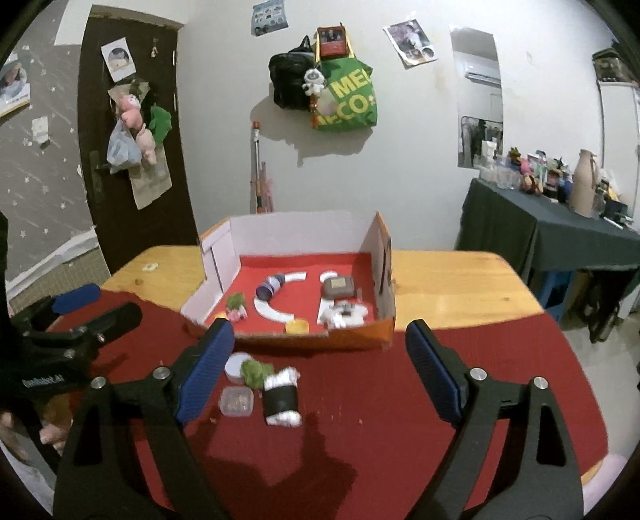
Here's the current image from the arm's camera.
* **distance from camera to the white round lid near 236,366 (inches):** 10
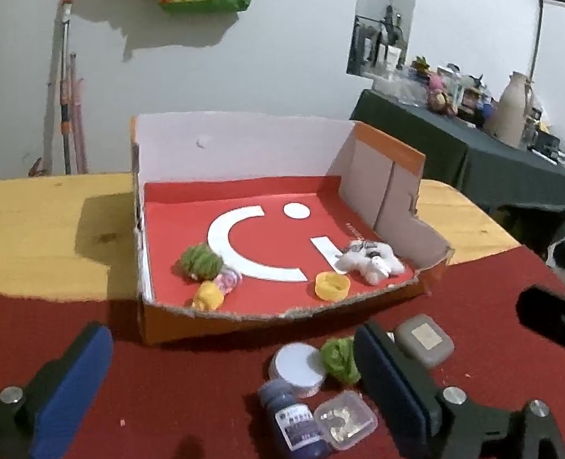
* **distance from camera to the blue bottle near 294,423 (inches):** 6
